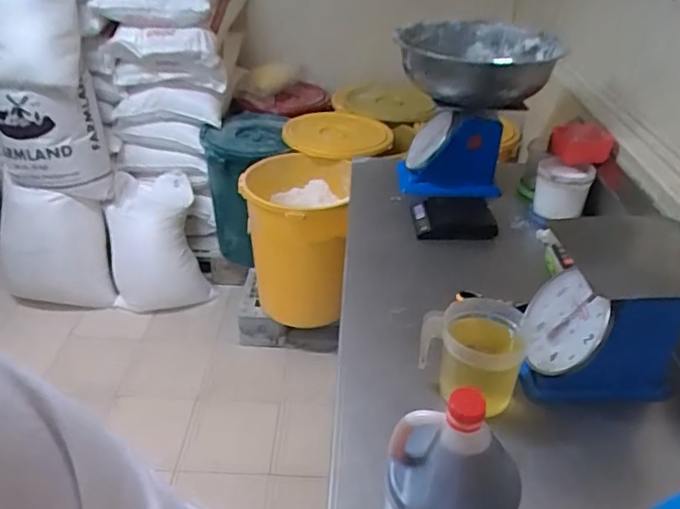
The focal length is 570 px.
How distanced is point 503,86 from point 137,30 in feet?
5.601

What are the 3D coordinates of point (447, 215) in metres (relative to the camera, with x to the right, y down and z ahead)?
(0.264, -0.097, 1.411)

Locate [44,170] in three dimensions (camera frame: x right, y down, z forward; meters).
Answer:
(-1.220, -0.347, 2.364)

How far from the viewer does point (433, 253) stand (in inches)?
57.19

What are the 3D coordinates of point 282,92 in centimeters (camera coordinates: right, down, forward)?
(-27.0, -76.3, 270.1)

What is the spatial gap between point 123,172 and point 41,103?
1.822ft

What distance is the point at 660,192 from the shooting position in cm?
127.1

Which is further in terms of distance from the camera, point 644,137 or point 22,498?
point 644,137

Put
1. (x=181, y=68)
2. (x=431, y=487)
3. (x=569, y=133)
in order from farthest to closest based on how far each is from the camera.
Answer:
1. (x=181, y=68)
2. (x=569, y=133)
3. (x=431, y=487)

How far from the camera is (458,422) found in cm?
59.8

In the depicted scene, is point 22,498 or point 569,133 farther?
point 569,133

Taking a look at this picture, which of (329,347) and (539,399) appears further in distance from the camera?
(329,347)

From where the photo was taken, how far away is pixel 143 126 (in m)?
2.548

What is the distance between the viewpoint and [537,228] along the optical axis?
1.407 m

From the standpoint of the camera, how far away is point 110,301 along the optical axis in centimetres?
249.7

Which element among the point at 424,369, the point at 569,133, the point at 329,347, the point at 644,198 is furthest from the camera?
the point at 329,347

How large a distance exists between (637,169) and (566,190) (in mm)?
167

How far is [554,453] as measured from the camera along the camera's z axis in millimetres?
864

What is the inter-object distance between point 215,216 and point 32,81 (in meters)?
0.872

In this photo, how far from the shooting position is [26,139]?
7.692ft

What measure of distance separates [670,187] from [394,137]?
1.278m

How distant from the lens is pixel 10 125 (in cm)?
242.5

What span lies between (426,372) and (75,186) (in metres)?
1.930
